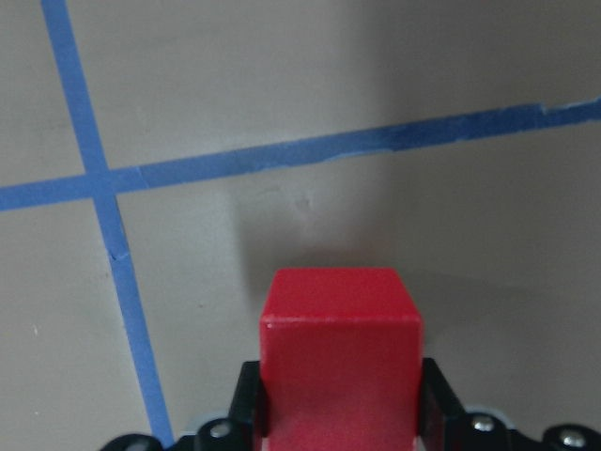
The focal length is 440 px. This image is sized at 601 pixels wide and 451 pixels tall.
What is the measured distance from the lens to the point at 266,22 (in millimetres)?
173

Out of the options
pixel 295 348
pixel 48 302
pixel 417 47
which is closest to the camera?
pixel 295 348

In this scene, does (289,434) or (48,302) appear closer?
(289,434)

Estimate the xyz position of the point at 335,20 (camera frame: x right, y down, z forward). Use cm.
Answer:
(1.3, -8.2, 17.2)

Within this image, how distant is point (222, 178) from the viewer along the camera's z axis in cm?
18.4

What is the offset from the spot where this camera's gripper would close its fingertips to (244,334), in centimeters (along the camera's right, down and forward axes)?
(-4.0, -0.7, 4.2)

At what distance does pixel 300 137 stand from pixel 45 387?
0.171m

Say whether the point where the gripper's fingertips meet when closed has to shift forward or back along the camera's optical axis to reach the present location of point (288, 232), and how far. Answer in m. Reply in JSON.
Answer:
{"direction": "forward", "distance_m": 0.031}

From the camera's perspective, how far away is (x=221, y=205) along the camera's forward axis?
187mm

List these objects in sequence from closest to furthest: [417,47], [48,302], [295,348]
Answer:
1. [295,348]
2. [417,47]
3. [48,302]

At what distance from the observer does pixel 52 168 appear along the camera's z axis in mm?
185

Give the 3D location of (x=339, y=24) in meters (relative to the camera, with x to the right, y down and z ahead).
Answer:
(0.014, -0.080, 0.173)

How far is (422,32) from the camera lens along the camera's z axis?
6.75 inches

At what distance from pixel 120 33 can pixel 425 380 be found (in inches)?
6.76

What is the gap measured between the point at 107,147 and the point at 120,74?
30mm

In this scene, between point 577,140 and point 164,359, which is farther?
point 164,359

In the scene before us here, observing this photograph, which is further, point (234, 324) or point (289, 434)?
point (234, 324)

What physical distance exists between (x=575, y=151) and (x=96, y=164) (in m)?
0.198

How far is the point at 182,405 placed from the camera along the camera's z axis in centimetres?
21.0

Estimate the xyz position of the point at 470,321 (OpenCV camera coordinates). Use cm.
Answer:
(7.5, 4.2, 19.5)

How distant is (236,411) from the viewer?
0.400 ft

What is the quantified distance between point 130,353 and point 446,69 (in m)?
0.186

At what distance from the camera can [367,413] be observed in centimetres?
13.6

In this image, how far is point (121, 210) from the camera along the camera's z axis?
0.615 feet

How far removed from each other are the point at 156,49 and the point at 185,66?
13 mm

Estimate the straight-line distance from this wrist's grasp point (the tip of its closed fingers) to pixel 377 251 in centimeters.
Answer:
5.9

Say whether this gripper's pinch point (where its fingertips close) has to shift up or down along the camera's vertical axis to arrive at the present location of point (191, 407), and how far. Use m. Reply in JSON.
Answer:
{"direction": "down", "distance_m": 0.030}
